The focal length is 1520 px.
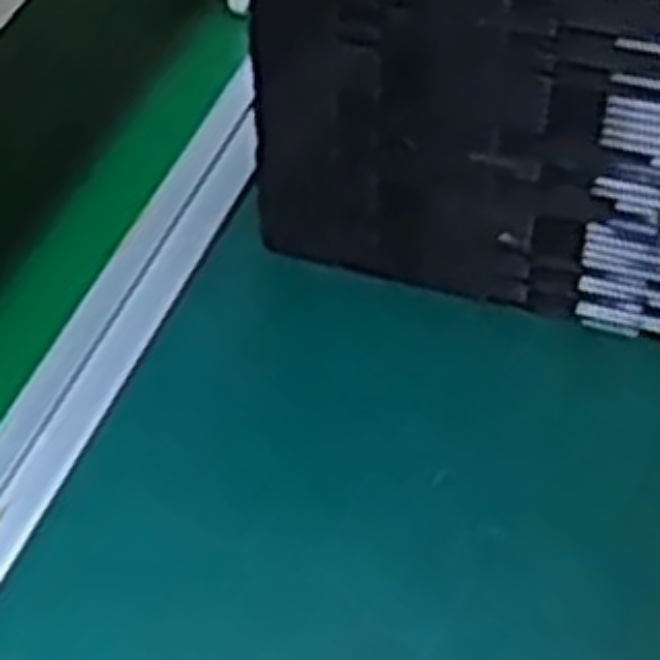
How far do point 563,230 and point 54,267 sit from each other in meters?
0.356

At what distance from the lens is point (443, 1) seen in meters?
0.633

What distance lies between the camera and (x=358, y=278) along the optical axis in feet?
2.444

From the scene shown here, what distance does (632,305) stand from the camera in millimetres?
708

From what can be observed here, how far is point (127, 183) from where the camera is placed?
922 mm

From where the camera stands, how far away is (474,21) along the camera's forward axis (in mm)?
634

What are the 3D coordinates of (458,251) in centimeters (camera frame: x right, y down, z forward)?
(6.0, -3.7, 71.6)

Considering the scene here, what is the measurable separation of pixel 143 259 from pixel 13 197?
0.604 ft

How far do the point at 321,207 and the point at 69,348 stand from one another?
13.7 centimetres

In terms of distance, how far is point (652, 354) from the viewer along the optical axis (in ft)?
2.346

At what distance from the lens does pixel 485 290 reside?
0.729 meters

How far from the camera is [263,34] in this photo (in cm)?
67.2

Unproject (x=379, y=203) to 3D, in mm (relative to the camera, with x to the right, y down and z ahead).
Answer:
(23, -59, 712)

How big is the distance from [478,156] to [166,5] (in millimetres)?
323

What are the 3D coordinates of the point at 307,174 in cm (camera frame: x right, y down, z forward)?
(-1.1, -7.2, 71.2)

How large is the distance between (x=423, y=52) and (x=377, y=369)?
0.151 meters

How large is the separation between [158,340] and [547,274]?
0.604 ft

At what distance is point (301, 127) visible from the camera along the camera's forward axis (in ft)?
2.282
